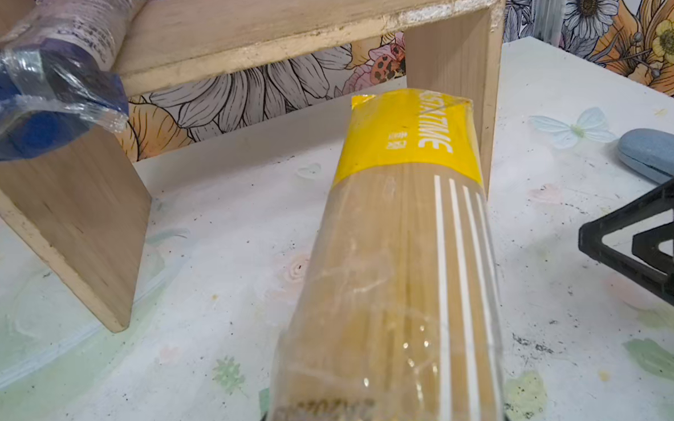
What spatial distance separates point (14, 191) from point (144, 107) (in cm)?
34.3

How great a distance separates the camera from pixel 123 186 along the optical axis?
0.474 m

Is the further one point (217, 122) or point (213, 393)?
point (217, 122)

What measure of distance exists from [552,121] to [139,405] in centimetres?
55.9

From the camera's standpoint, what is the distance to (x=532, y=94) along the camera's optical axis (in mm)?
566

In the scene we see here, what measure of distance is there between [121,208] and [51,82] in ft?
0.903

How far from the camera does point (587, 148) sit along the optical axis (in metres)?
0.454

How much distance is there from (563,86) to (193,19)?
1.749ft

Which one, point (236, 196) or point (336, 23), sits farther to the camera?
point (236, 196)

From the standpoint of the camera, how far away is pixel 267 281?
0.405 m

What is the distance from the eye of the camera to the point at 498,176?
1.475 feet

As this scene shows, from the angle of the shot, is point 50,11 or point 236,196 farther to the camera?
point 236,196

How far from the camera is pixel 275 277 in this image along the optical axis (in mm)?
406

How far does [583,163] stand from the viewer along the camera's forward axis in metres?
0.436

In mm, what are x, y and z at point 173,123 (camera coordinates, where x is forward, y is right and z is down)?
(637, -253, -130)

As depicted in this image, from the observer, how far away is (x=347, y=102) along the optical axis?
644 mm

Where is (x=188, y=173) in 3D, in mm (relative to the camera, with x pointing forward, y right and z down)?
(574, -206, -51)
